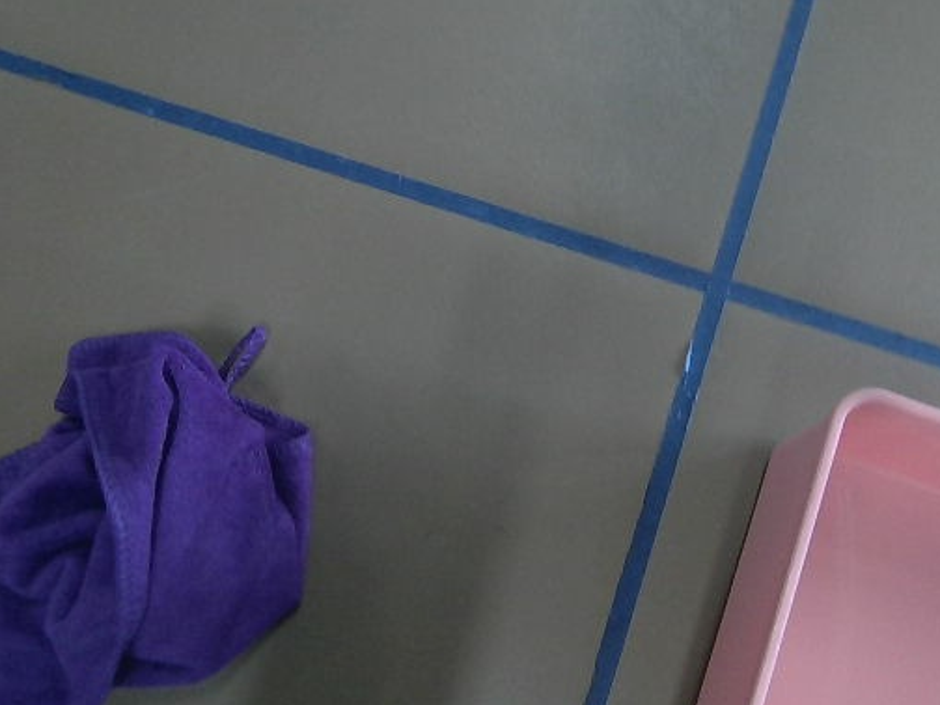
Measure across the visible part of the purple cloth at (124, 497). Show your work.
Physical size ≈ 15.1 cm
Edges: (124, 336), (124, 685)
Size in pixels = 685 - 336 = 349 px
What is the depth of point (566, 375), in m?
0.40
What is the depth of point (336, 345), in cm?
40.2
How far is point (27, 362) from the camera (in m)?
0.40
